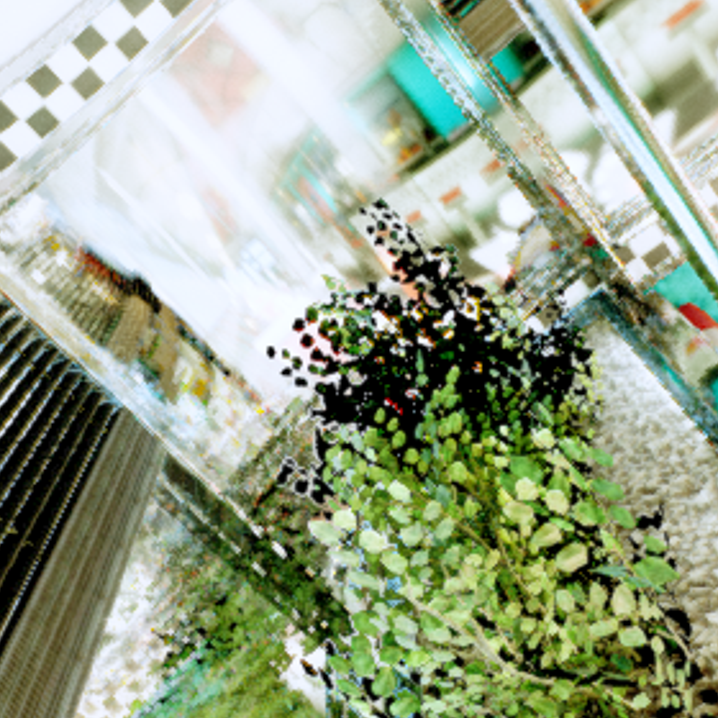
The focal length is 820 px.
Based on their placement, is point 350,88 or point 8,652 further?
point 350,88

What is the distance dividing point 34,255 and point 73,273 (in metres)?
0.10

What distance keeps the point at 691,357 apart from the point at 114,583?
160cm

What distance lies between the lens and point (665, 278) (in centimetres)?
257

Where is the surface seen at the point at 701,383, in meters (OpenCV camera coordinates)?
(0.82, 0.07, 2.08)

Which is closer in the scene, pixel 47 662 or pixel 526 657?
pixel 47 662

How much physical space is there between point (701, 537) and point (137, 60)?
5.48ft

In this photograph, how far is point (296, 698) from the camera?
1.57 metres

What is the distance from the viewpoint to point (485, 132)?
7.83 ft

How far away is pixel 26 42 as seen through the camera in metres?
1.87

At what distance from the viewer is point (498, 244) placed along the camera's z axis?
8.31 ft

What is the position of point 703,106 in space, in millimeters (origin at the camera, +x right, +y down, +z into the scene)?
(930, -677, 2420)

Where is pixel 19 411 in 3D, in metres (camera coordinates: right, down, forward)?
(-0.57, 0.09, 1.32)

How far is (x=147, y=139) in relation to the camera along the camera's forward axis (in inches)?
83.4

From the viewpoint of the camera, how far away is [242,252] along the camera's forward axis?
2.23 metres

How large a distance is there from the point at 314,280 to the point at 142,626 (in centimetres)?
124

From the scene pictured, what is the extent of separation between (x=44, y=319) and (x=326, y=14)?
48.1 inches

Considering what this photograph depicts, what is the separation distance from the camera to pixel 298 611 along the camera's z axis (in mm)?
1768

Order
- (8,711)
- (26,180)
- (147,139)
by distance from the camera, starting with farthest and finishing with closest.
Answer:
(147,139)
(26,180)
(8,711)

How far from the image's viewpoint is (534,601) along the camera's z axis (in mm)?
1103

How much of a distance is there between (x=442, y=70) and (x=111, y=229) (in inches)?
39.1

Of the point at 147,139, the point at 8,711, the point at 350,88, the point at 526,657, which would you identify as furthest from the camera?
the point at 350,88

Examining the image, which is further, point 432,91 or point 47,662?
point 432,91
